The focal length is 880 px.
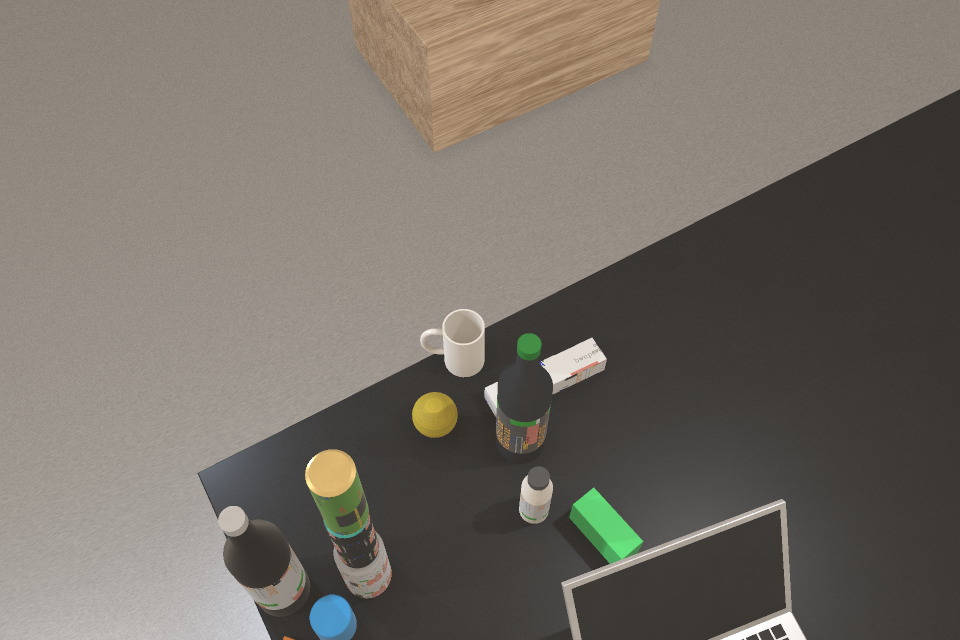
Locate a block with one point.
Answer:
(604, 527)

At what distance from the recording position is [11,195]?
2.63m

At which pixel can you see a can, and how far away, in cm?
[337,491], 90.6 cm

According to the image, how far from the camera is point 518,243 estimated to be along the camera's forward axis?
2.53 metres

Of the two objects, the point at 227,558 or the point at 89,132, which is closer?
the point at 227,558

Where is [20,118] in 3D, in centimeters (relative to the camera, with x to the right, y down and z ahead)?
(-146.3, -64.2, 279.3)

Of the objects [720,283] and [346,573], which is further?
[720,283]

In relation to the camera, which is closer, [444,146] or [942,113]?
[942,113]

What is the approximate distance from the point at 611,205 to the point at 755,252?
1.09 metres

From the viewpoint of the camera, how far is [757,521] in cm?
112.6

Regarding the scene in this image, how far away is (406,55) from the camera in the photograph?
2539mm

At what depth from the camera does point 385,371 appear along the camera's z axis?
2.31m

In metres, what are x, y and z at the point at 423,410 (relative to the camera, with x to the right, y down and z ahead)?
(-0.084, 0.135, 1.311)

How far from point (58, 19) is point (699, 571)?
9.588ft

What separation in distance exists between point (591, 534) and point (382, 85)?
2.00 metres

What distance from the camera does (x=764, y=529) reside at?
44.69 inches

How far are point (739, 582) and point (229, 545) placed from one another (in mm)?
655

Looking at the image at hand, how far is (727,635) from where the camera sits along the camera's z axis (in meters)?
1.19

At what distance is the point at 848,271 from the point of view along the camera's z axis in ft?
4.99
